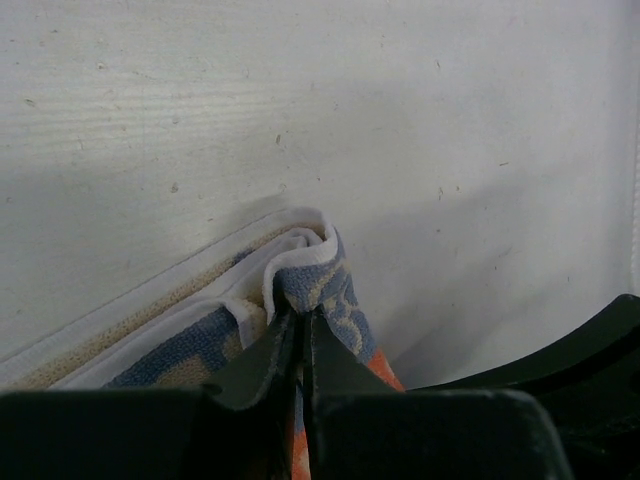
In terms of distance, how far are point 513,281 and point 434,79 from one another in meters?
0.145

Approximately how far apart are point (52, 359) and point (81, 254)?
0.032 metres

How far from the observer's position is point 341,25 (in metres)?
0.159

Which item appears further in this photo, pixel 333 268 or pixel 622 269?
pixel 622 269

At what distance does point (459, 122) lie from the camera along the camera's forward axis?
0.686ft

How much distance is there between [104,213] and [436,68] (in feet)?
0.539

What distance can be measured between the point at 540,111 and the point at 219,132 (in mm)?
220

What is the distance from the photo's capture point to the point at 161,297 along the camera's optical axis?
128 mm

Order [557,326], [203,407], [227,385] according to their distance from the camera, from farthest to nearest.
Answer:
[557,326] > [227,385] > [203,407]

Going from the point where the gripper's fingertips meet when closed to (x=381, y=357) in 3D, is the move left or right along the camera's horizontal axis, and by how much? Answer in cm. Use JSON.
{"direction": "right", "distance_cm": 3.2}

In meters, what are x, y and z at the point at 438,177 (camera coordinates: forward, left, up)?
(0.205, -0.059, 0.035)

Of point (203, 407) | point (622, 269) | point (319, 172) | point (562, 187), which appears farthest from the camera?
point (622, 269)

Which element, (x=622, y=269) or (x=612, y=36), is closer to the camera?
(x=612, y=36)

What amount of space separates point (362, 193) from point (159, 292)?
9.4 cm

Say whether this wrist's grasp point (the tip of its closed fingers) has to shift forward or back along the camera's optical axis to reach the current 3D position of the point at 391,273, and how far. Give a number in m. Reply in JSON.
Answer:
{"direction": "forward", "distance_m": 0.044}

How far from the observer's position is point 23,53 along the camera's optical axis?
103 mm

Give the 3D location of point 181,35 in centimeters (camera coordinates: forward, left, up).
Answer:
(12.5, 4.7, 6.7)

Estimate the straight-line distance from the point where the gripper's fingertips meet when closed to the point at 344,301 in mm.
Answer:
15

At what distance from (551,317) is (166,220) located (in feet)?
0.956

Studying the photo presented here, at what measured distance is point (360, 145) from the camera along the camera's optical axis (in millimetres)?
172

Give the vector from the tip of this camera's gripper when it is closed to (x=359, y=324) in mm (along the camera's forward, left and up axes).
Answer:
(9, -21, -8)

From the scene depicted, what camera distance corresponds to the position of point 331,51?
158mm

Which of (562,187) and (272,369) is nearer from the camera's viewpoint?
(272,369)

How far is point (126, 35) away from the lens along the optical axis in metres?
0.116

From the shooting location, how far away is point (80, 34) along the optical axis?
110 millimetres

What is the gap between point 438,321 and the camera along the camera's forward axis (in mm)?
219

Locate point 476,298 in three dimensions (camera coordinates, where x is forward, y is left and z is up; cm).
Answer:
(23.8, -9.2, -3.4)
